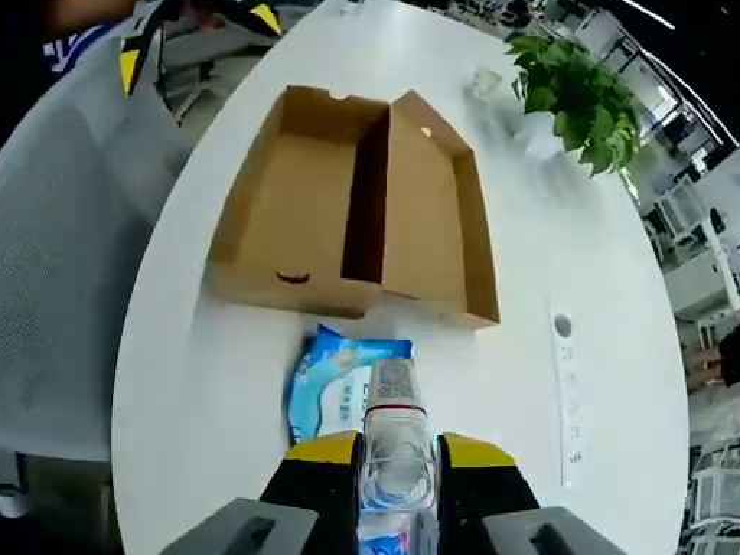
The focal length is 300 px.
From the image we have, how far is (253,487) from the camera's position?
0.23 meters

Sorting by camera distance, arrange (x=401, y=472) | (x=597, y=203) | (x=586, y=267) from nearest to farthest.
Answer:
(x=401, y=472), (x=586, y=267), (x=597, y=203)

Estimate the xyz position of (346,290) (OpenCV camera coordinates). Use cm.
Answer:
(-2.0, 1.1, 26.0)

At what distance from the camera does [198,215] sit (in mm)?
338

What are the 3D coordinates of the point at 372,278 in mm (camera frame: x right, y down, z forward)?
(3, 1, 282)

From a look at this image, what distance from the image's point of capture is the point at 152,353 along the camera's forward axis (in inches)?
10.15

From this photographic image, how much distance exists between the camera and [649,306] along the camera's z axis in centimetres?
52.8

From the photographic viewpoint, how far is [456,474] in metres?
0.07

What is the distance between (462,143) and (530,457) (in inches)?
18.80

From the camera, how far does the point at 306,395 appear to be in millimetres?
262

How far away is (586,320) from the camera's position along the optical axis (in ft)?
1.41

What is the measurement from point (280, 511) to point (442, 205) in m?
0.40

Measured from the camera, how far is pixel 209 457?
0.23 meters

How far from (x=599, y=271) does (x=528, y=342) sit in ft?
0.98

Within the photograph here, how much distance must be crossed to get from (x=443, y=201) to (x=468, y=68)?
69.6cm

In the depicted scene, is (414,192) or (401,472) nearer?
(401,472)

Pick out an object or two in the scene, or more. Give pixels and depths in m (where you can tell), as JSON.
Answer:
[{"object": "potted plant", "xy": [573, 94], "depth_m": 0.414}, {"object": "open brown cardboard shoe box", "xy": [358, 215], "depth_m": 0.386}, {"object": "white table", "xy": [589, 353], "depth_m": 0.402}, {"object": "grey mesh chair", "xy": [39, 283]}]

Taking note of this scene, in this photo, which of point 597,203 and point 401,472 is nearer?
point 401,472
